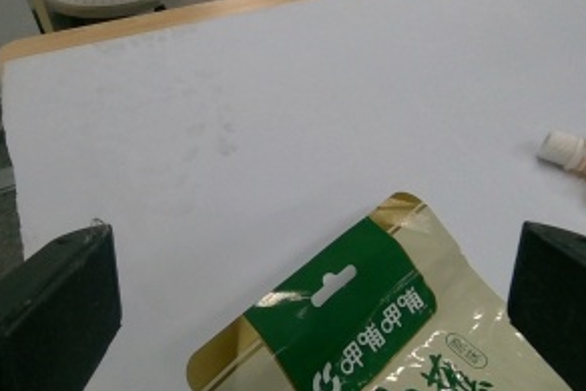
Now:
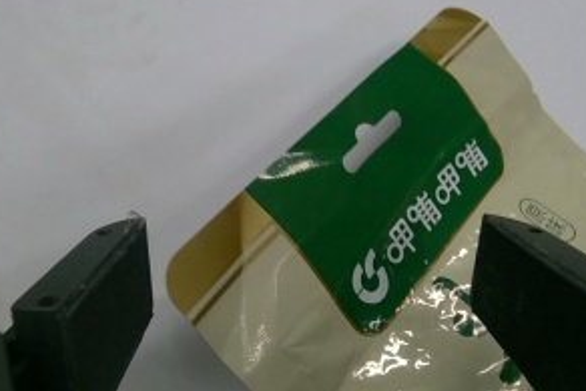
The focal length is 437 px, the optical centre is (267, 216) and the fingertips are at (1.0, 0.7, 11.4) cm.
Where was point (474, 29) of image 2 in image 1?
[416, 208]
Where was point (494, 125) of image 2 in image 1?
[429, 277]
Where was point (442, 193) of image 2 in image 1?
[386, 324]
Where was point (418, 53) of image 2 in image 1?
[373, 224]
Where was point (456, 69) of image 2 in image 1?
[400, 236]
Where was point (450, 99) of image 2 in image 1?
[395, 257]
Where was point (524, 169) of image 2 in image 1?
[452, 311]
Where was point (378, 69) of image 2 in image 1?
[343, 234]
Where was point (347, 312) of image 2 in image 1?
out of view
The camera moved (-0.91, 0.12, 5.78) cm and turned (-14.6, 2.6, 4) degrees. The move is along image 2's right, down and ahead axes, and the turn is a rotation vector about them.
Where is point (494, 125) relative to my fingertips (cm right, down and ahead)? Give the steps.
Same point in image 1: (429, 277)
Lens distortion: small
Without the rotation = (429, 277) rotated by (14.6, -2.6, -4) degrees = (407, 154)
Parallax in x = 407 - 494 = -87 px
Pixels from centre = 407 - 267 = 140 px
Depth = (focal length · move right - pixels from centre · move ahead) / parallax = (437 · (-0.91) - 140 · 5.78) / (-87) = (-397.67 - 809.2) / (-87) = -1206.87 / (-87) = 13.9 cm
Right of the camera = (x - centre x) · depth / focal length = (494 - 267) · 13.9 / 437 = 7.2 cm
Down from the camera = (y - centre y) · depth / focal length = (125 - 216) · 13.9 / 437 = -2.9 cm
From the fingertips = (right, down, depth) - fingertips = (7.2, -2.9, 13.9) - (1.0, 0.7, 11.4) = (6.2, -3.6, 2.5) cm
Between the fingers? no
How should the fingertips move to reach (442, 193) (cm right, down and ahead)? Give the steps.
Same point in image 1: (386, 324)
Lens distortion: small
Without the rotation = (386, 324) rotated by (14.6, -2.6, -4) degrees = (365, 203)
Parallax in x = 365 - 442 = -77 px
Pixels from centre = 365 - 267 = 98 px
Depth = (focal length · move right - pixels from centre · move ahead) / parallax = (437 · (-0.91) - 98 · 5.78) / (-77) = (-397.67 - 566.44) / (-77) = -964.11 / (-77) = 12.5 cm
Right of the camera = (x - centre x) · depth / focal length = (442 - 267) · 12.5 / 437 = 5.0 cm
Down from the camera = (y - centre y) · depth / focal length = (193 - 216) · 12.5 / 437 = -0.7 cm
From the fingertips = (right, down, depth) - fingertips = (5.0, -0.7, 12.5) - (1.0, 0.7, 11.4) = (4.0, -1.4, 1.1) cm
Between the fingers? no
